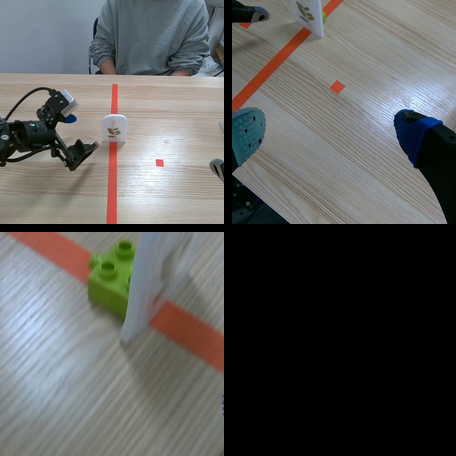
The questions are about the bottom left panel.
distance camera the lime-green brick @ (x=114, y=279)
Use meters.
0.173
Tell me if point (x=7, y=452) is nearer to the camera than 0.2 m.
yes
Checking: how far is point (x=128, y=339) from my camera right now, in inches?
6.8
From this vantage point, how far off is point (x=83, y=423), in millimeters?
159
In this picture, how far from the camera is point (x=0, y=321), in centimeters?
17.8
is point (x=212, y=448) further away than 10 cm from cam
yes
